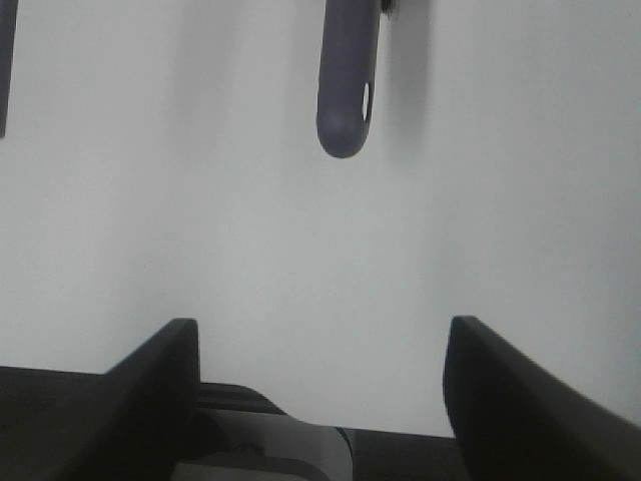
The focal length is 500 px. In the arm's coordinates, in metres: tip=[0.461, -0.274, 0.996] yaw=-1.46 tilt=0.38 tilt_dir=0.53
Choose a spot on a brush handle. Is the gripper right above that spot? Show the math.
Brush handle: at (351, 35)
Going straight down, the gripper lands at: (367, 257)
Error right in the picture ≈ -0.005 m
Error up in the picture ≈ 0.125 m
Picture right, in the arm's axes = (cos(yaw), sin(yaw)) = (cos(-1.46), sin(-1.46)) = (0.111, -0.994)
Picture up, in the arm's axes = (-sin(yaw), cos(yaw)) = (0.994, 0.111)
Move = error right × picture right + error up × picture up = -0.005 × (0.111, -0.994) + 0.125 × (0.994, 0.111) = (0.124, 0.019) m
New position = tip + move = (0.461, -0.274) + (0.124, 0.019) = (0.585, -0.255) m
Length of the move = √(0.124² + 0.019²) = 0.125 m
Lined up (within 0.02 m)? 0.125 ≥ 0.02, so no
